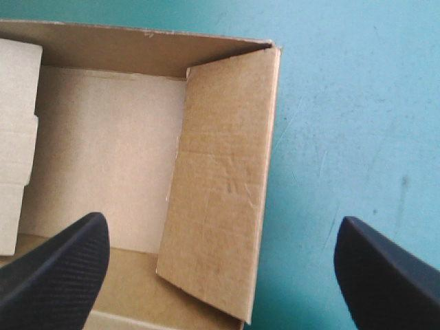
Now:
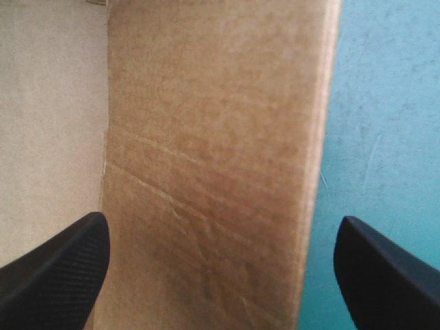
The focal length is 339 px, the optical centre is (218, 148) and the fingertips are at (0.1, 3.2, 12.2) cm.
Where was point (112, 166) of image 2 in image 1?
[181, 152]
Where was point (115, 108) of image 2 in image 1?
[186, 123]
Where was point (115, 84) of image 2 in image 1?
[188, 110]
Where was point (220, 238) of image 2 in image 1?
[235, 162]
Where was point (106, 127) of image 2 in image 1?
[180, 134]
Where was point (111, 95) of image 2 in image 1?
[185, 117]
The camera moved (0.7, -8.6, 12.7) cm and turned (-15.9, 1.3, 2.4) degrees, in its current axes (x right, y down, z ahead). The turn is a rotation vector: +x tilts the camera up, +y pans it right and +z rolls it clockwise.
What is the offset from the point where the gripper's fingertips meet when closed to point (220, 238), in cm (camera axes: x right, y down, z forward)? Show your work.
In image 1: (235, 162)
Lens distortion: small
With the camera's turn undone = (235, 162) rotated by (15.9, -1.3, -2.4) degrees = (226, 66)
Disparity in y = 66 - 238 = -172 px
Pixels from centre = 66 - 148 = -82 px
Depth = (focal length × move down - pixels from centre × move ahead) / disparity = (339 × (-8.6) - (-82) × 12.7) / (-172) = (-2915.4 - (-1041.4)) / (-172) = -1874 / (-172) = 10.9 cm
Right of the camera = (x - centre x) × depth / focal length = (220 - 218) × 10.9 / 339 = 0.1 cm
Down from the camera = (y - centre y) × depth / focal length = (238 - 148) × 10.9 / 339 = 2.9 cm
Offset = (right, down, depth) - fingertips = (0.1, 2.9, 10.9) - (0.1, 3.2, 12.2) = (0.0, -0.3, -1.3) cm
Is that point where the fingertips would close? yes
